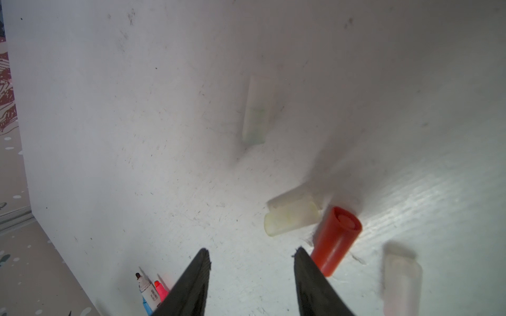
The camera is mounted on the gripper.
In the wrist image, what vertical offset does the red cap at 335,237 have from the end effector's pointing axis? Answer: up 4 mm
What distance lies between the whitish cap at 291,218 and the tips of the gripper? Answer: 42 mm
How far is it, along the gripper's heading, from the fingertips to the red cap at 335,237? Answer: 8 mm
how far is the red cap at 335,237 off the gripper centerline, left or right? Answer: right 47 mm
